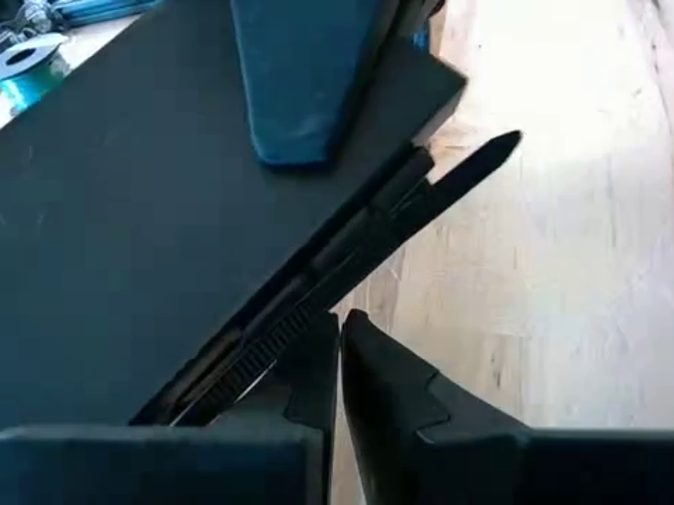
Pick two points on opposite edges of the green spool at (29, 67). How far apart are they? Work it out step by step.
Actual size ≈ 6.2 cm
Edges: (1, 91), (65, 38)
Size in the image = √((65 - 1)² + (91 - 38)²) = 83 px
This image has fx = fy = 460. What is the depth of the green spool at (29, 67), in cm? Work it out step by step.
Distance = focal length · actual size / size in the image = 460 · 6.2 / 83 = 34.4 cm
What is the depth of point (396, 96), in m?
0.07
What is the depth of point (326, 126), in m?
0.07
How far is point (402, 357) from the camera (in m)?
0.08
